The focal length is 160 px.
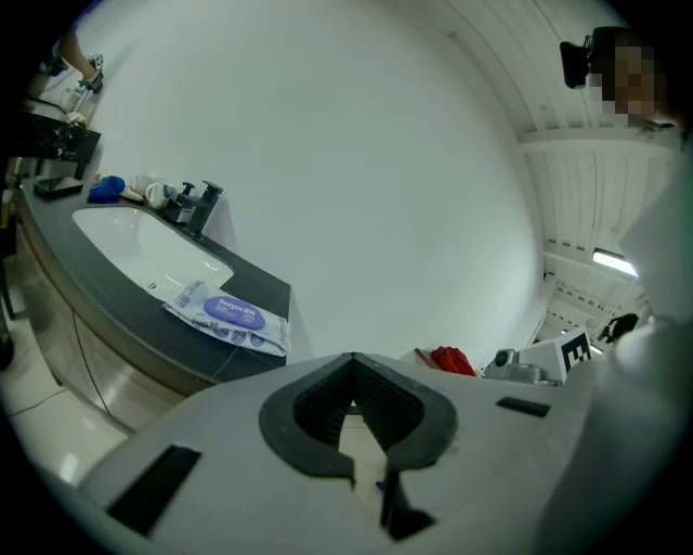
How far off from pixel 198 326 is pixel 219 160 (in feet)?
1.87

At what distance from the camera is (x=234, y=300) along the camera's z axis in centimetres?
27.9

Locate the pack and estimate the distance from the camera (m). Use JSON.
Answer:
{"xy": [230, 320], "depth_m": 0.231}

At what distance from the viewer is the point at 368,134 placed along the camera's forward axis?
532mm

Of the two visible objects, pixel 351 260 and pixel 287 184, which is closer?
pixel 287 184

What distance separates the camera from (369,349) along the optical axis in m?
0.92

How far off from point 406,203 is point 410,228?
4.67 inches

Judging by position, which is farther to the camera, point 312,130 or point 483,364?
point 483,364

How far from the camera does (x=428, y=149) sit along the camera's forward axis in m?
0.62

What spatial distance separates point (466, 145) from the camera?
667mm

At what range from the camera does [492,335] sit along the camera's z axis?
1609mm

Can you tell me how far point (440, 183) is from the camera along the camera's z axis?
2.291 feet

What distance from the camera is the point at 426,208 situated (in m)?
0.72

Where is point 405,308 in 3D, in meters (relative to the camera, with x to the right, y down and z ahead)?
(0.325, 0.184, 0.893)

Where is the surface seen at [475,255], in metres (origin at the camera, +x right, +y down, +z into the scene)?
(0.881, -0.144, 0.959)

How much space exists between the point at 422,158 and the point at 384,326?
2.910 feet

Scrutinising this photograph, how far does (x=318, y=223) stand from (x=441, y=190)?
643mm

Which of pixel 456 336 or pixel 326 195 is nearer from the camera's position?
pixel 326 195
